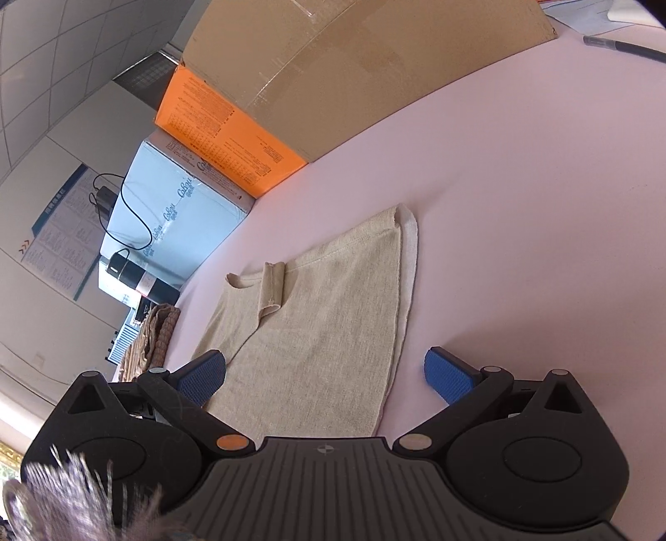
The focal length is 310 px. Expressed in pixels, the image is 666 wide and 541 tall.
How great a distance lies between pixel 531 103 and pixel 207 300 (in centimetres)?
55.5

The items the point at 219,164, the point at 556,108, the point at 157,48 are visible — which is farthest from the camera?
the point at 157,48

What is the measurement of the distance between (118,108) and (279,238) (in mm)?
3880

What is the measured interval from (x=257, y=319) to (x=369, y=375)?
177 millimetres

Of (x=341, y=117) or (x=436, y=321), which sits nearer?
(x=436, y=321)

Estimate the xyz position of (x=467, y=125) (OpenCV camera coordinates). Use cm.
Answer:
(13.0, -13.7, 23.4)

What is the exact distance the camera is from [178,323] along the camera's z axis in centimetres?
66.2

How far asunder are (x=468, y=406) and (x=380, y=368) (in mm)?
104

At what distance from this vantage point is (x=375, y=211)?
0.897 feet

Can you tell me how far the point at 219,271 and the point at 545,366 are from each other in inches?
22.13

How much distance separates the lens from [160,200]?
0.628 m

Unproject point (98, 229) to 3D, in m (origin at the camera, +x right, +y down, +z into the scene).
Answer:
(-2.168, -0.466, 2.405)

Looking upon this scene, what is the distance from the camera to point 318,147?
0.464m

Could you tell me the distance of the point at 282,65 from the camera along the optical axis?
1.115ft

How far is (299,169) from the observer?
21.33 inches

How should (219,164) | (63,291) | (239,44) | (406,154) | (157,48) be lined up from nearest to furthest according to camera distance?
(406,154) → (239,44) → (219,164) → (63,291) → (157,48)

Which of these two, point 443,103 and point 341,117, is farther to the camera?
point 341,117

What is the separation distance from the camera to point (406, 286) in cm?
19.3

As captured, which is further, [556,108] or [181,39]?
[181,39]

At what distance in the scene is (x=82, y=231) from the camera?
2278 mm

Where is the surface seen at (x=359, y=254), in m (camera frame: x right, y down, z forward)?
(0.029, -0.018, 0.248)

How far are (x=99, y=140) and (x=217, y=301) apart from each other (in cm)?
344.7

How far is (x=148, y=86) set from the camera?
3.078 m
